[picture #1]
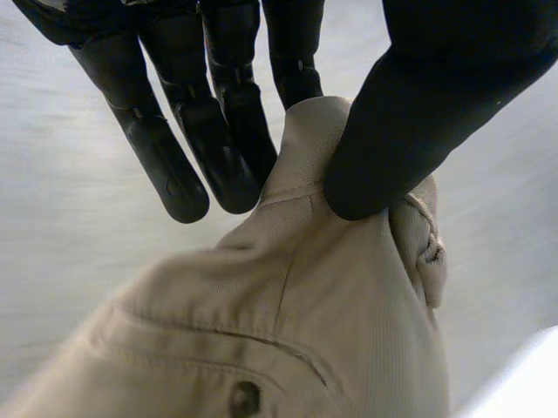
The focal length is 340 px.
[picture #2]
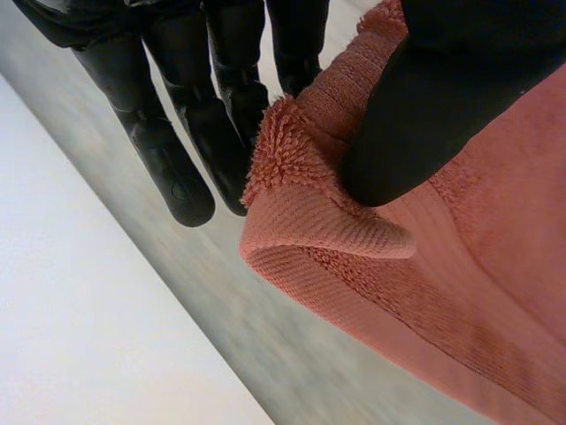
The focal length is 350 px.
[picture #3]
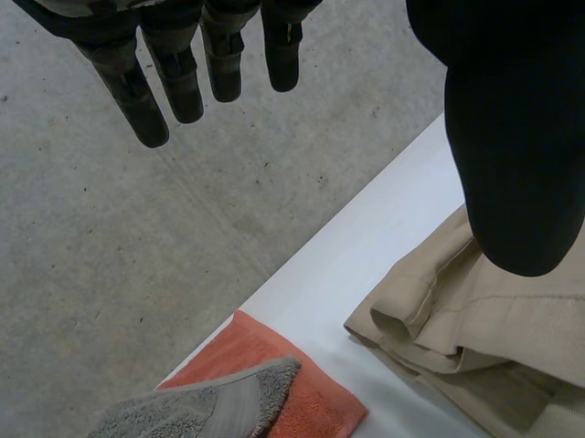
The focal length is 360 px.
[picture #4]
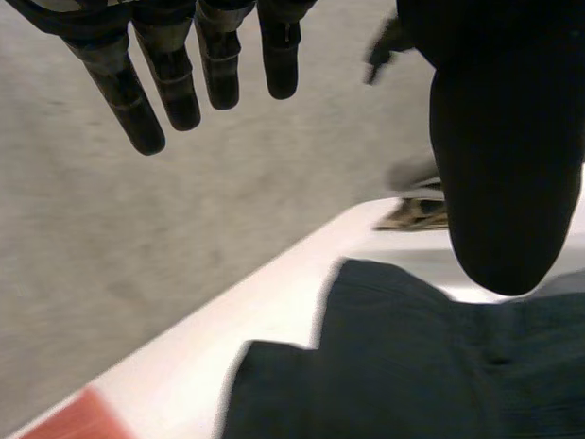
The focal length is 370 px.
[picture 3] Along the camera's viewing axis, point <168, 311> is 0.61 metres out.
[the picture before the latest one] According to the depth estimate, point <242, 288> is 0.66 metres from the camera.
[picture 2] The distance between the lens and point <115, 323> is 0.54 metres.
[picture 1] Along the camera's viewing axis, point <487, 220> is 0.89 metres out.
